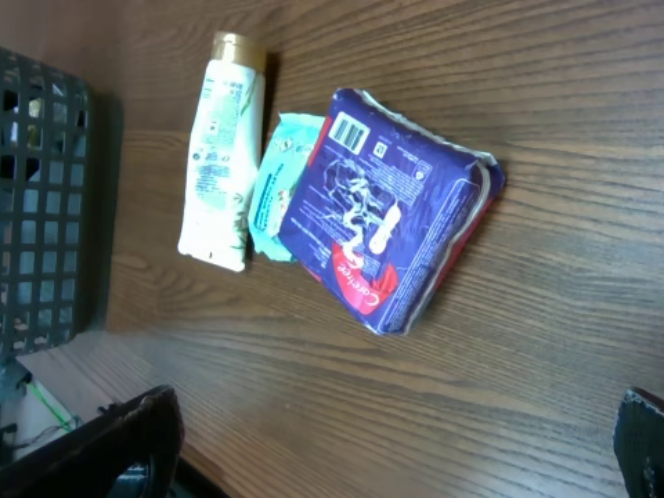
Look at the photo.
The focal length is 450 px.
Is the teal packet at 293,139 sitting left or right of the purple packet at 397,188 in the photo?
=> left
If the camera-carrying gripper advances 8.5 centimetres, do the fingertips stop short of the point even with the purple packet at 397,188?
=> yes
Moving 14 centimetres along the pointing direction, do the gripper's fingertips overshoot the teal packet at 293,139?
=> no
